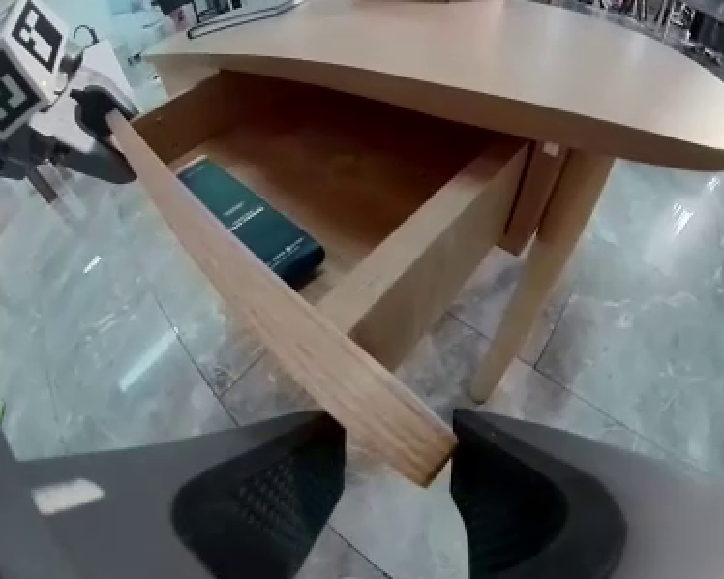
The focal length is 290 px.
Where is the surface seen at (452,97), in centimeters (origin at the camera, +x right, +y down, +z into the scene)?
(3.5, -7.8, 10.0)

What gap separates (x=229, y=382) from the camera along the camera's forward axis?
0.512 metres

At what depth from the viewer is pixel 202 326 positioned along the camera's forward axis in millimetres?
586

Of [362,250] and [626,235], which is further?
[626,235]

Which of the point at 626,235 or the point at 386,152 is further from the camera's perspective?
the point at 626,235

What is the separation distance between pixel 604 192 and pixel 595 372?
563 mm

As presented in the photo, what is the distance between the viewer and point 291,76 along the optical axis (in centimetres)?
15.7

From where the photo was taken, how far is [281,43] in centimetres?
17.8

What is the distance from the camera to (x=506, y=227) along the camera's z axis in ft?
0.605

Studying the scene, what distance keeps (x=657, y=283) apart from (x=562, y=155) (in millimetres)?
653

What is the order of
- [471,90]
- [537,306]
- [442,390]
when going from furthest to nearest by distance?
1. [442,390]
2. [537,306]
3. [471,90]

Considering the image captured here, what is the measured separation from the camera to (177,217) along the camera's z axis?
11.7 centimetres

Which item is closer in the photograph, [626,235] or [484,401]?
[484,401]

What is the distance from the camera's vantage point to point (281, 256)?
174 mm

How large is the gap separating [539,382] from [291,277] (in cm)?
45.5

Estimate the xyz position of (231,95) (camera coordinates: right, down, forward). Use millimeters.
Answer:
(-142, -199, 260)

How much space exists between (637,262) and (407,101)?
0.740 m

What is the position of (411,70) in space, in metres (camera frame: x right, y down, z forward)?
(0.020, -0.099, 0.110)

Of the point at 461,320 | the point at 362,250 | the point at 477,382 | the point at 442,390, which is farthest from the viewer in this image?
the point at 461,320

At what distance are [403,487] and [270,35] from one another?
1.861 ft

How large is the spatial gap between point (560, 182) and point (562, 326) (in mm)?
431

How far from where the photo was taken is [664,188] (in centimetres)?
61.6

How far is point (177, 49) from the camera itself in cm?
28.8
